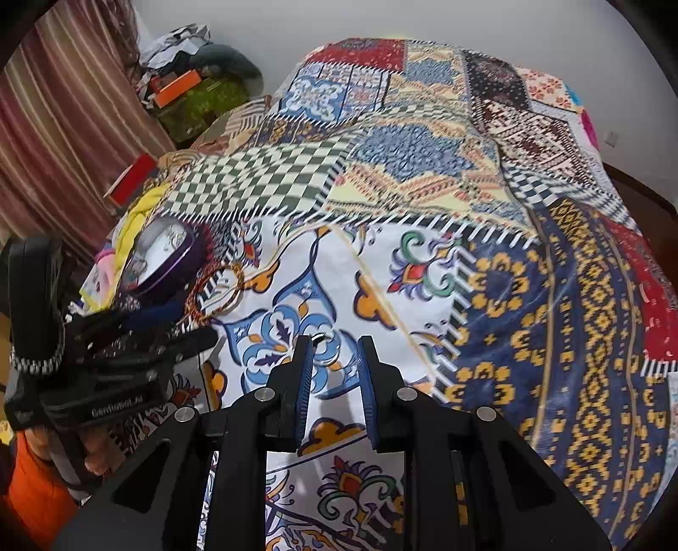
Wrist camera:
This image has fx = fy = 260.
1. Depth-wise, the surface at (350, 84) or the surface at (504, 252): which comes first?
The surface at (504, 252)
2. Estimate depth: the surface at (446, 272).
Around 15.3 centimetres
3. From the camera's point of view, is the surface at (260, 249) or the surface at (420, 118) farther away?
The surface at (420, 118)
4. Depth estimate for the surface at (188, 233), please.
Around 22.1 centimetres
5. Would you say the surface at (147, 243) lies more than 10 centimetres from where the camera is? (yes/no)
Yes
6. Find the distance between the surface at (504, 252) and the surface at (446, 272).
Around 4.3 centimetres
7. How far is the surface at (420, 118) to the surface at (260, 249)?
Around 27.6 centimetres
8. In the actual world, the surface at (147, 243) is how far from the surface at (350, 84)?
Around 49.1 centimetres
